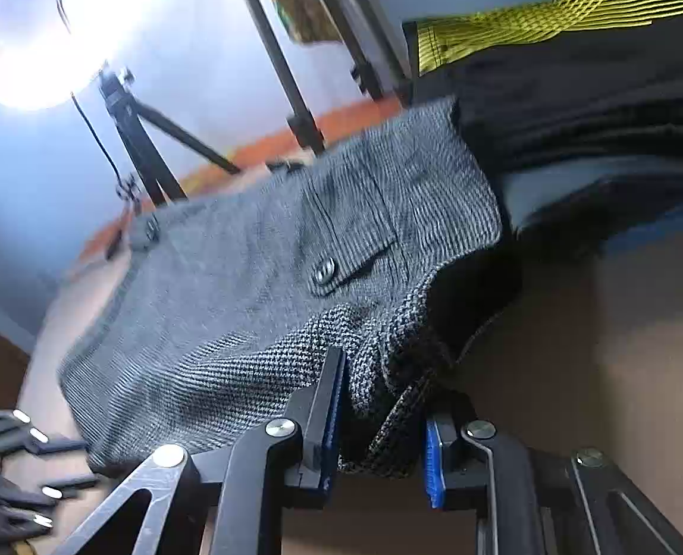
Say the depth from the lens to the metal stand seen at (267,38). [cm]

26.0 cm

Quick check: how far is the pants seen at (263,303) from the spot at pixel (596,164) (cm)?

20.1 cm

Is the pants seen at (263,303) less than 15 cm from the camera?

no

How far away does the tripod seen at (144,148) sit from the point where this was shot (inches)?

12.3 in

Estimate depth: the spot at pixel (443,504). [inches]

2.5 in

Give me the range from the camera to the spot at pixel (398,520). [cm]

13.2 cm

